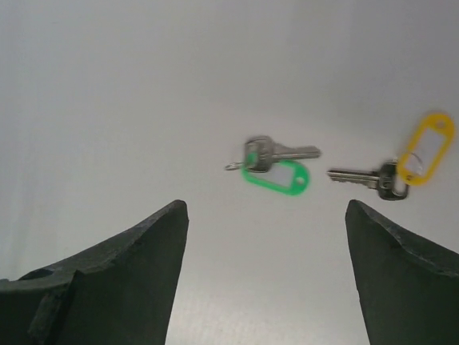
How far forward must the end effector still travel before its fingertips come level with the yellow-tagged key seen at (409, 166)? Roughly 60 mm
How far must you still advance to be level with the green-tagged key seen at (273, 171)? Roughly 69 mm
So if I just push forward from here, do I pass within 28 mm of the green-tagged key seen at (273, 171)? Nope
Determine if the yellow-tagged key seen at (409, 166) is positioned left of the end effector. Nope
